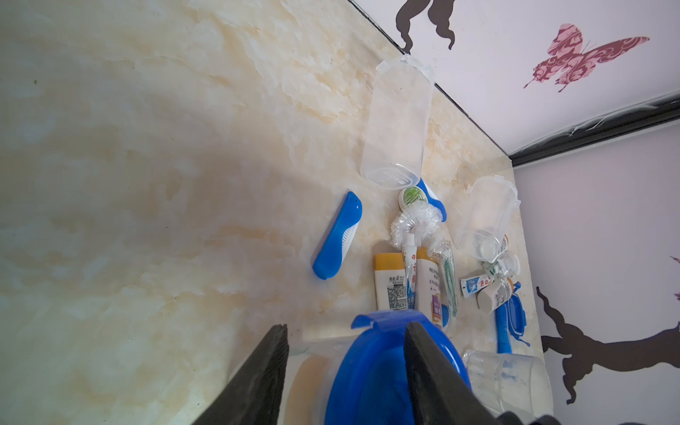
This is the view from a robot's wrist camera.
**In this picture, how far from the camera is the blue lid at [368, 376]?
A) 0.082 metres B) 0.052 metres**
A

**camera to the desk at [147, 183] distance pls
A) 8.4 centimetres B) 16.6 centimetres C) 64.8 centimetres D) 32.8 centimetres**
B

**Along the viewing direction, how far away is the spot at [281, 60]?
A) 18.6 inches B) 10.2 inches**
B

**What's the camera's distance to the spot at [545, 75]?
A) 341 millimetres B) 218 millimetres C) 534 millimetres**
C

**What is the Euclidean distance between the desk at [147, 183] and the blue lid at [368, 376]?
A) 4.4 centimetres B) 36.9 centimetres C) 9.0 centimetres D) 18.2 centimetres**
D

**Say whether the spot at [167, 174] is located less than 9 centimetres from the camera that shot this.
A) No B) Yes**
A

